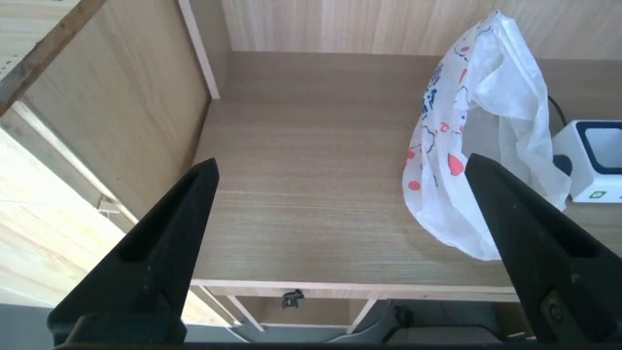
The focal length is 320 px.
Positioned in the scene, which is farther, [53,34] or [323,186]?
[323,186]

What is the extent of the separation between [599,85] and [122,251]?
0.817 metres

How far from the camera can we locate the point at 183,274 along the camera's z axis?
98mm

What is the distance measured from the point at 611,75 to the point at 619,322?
0.799m

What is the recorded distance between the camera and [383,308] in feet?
3.374

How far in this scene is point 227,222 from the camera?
1.453 ft

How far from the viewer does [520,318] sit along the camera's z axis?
90.8 cm

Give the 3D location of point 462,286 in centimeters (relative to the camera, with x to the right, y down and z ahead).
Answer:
(19.4, 12.9, 39.4)

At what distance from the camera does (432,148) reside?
1.371 ft

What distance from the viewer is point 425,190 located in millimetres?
412

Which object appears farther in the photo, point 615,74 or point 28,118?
point 615,74

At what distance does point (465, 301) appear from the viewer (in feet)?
3.384

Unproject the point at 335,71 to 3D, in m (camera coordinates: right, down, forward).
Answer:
(0.060, -0.209, 0.614)

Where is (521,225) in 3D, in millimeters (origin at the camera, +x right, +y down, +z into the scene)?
(64, 13, 94)

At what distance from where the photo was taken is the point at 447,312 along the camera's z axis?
1.018 m

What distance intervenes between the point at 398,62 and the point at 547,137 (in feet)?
0.948

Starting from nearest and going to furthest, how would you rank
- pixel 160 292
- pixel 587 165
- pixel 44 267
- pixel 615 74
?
pixel 160 292
pixel 587 165
pixel 44 267
pixel 615 74

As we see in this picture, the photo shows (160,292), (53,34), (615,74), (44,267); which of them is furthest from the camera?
(615,74)

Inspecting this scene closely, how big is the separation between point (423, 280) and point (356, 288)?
8.3cm

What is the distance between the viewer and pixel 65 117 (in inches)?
10.82

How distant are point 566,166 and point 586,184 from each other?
40 millimetres

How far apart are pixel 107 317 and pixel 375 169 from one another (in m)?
0.450

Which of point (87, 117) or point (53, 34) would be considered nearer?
point (53, 34)
